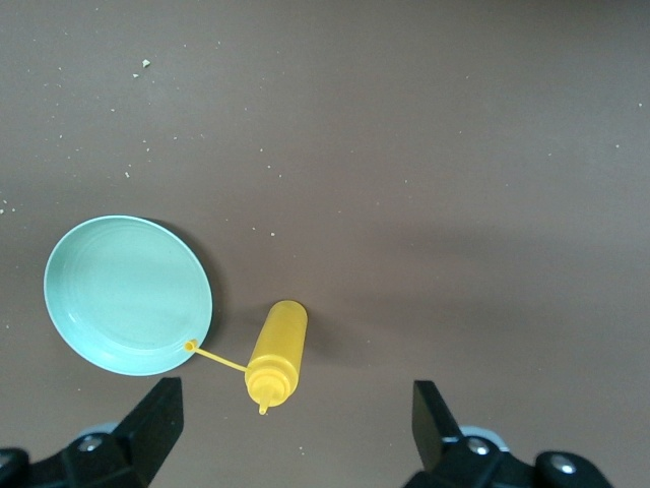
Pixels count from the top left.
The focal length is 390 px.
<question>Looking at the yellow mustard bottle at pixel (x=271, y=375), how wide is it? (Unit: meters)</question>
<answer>approximately 0.05 meters</answer>
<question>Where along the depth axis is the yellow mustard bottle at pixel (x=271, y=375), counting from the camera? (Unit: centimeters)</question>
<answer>approximately 34 centimeters</answer>
